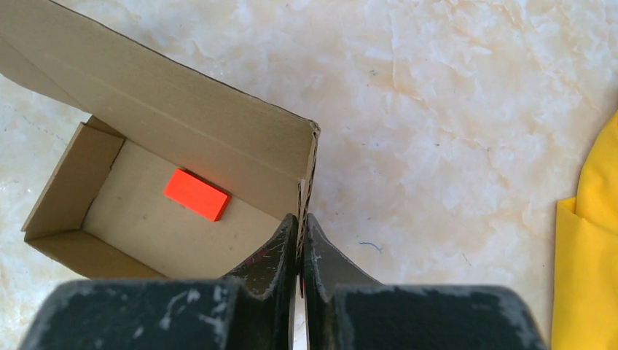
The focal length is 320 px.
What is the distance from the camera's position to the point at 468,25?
290 mm

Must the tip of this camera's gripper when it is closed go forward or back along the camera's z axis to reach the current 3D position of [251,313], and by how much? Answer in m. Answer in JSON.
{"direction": "back", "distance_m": 0.111}

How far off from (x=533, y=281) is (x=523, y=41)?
0.218 metres

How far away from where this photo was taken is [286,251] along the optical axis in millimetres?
97

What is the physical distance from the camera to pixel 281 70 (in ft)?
0.938

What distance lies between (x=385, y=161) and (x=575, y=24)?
223mm

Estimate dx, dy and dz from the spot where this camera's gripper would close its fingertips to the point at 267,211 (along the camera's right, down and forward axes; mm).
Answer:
(-31, 8, 112)

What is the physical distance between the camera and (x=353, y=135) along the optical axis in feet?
0.927

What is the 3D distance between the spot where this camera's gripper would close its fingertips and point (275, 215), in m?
0.113

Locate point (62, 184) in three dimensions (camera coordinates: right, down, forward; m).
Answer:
(-0.189, 0.006, 0.238)

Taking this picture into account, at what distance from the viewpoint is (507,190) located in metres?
0.281

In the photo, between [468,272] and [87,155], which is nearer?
[87,155]

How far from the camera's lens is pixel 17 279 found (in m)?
0.271

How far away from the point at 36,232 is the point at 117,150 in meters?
0.085

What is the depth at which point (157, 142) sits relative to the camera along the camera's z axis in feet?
0.764

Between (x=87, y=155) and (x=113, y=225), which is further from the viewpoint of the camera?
(x=113, y=225)

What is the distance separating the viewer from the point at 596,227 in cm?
24.4

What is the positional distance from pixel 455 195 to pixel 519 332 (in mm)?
272

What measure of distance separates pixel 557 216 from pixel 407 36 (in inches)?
8.22

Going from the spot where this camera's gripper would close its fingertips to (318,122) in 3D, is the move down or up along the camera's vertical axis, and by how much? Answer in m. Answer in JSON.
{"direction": "up", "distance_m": 0.070}

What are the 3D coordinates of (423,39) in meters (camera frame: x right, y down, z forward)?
(0.106, -0.127, 0.289)

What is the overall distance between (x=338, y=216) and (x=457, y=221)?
0.106 m

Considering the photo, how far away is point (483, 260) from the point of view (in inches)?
10.88

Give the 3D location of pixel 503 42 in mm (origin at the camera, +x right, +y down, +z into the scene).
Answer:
(180, -125, 290)

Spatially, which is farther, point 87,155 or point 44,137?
point 44,137
